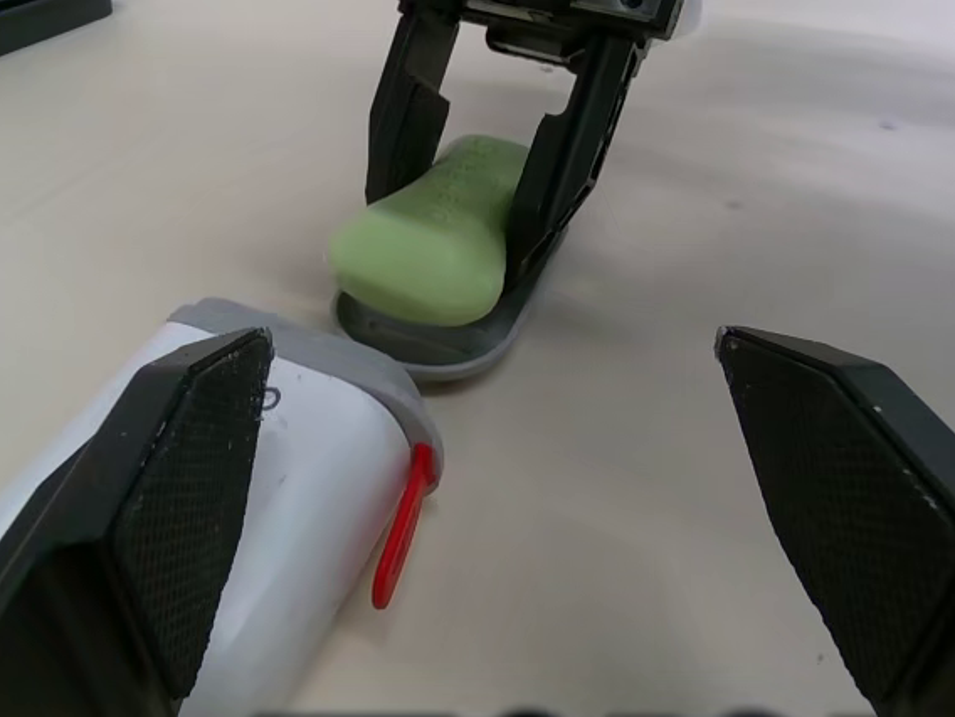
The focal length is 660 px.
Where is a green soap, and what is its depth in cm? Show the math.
Pixel: (424, 229)
Edge pixels: (360, 213), (503, 238)
Apparent size = sqrt((503 - 360)**2 + (238 - 213)**2) = 145 px
Physical size ~ 3.8 cm
Depth = focal length * physical size / apparent size = 660 * 3.8 / 145 = 17.3 cm
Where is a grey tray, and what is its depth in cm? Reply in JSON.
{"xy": [421, 354], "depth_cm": 17.3}
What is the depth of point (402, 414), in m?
0.132
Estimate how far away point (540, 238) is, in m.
0.170
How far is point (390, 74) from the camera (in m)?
0.186
